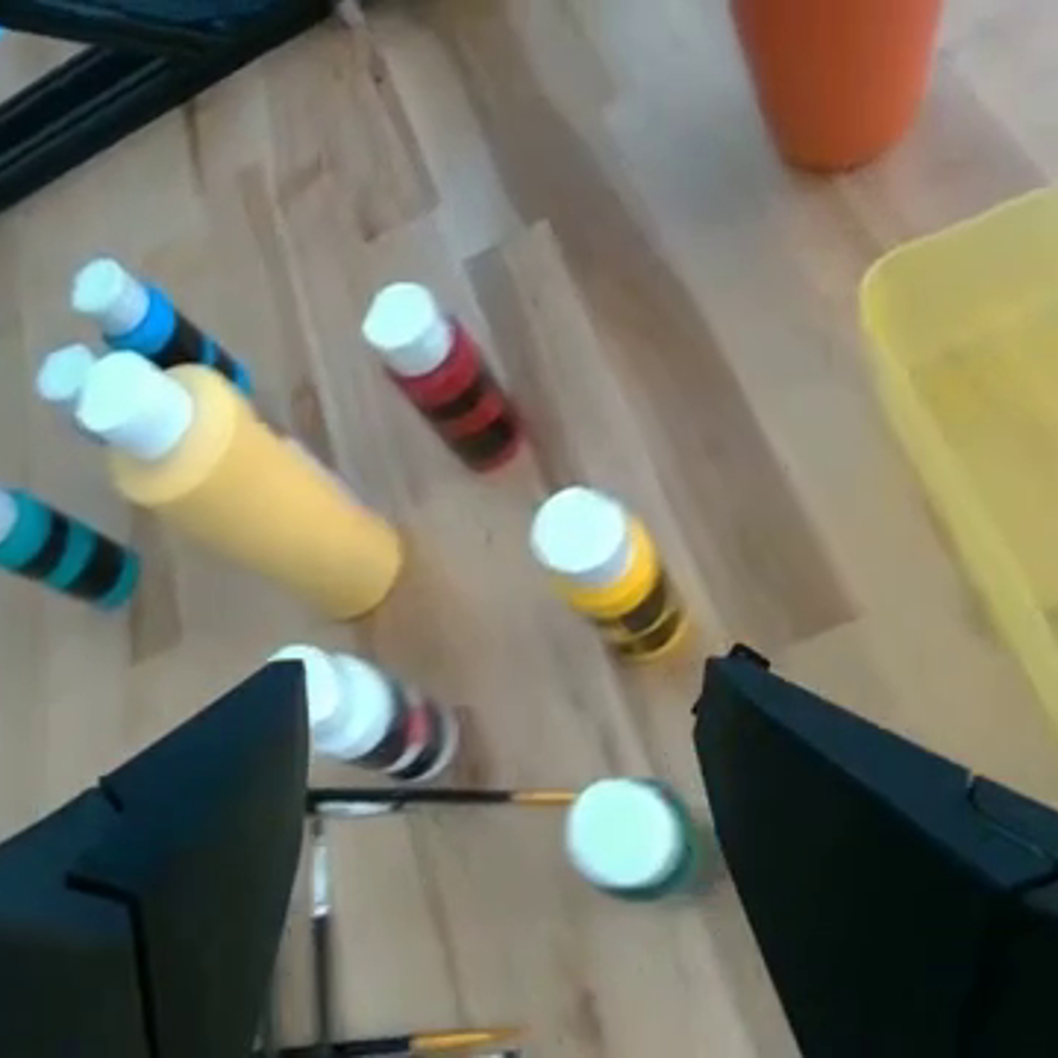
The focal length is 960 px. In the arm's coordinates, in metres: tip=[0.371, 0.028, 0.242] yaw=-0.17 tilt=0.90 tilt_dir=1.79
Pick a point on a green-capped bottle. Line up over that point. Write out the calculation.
Green-capped bottle: pixel (627, 839)
Going straight down, the gripper lands at: (784, 886)
Gap right in the image: about -0.026 m
Gap up in the image: about 0.004 m
Image right, in the arm's axes = (cos(yaw), sin(yaw)) = (cos(-0.17), sin(-0.17)) = (0.986, -0.169)
Image up, in the arm's axes = (-sin(yaw), cos(yaw)) = (0.169, 0.986)
Move = gap right * image right + gap up * image up = -0.026 * (0.986, -0.169) + 0.004 * (0.169, 0.986) = (-0.025, 0.008) m
Goal = tip + move = (0.371, 0.028) + (-0.025, 0.008) = (0.346, 0.036) m
Length of the move = sqrt((-0.025)^2 + 0.008^2) = 0.026 m
Lined up to begin with (within 0.02 m)? 0.026 >= 0.02, so no
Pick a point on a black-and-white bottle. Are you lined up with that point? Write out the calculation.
Black-and-white bottle: pixel (360, 709)
Going straight down, the gripper lands at: (784, 886)
Gap right in the image: about -0.114 m
Gap up in the image: about 0.050 m
Image right, in the arm's axes = (cos(yaw), sin(yaw)) = (cos(-0.17), sin(-0.17)) = (0.986, -0.169)
Image up, in the arm's axes = (-sin(yaw), cos(yaw)) = (0.169, 0.986)
Move = gap right * image right + gap up * image up = -0.114 * (0.986, -0.169) + 0.050 * (0.169, 0.986) = (-0.104, 0.069) m
Goal = tip + move = (0.371, 0.028) + (-0.104, 0.069) = (0.267, 0.097) m
Length of the move = sqrt((-0.104)^2 + 0.069^2) = 0.125 m
Lined up (within 0.02 m)? 0.125 >= 0.02, so no
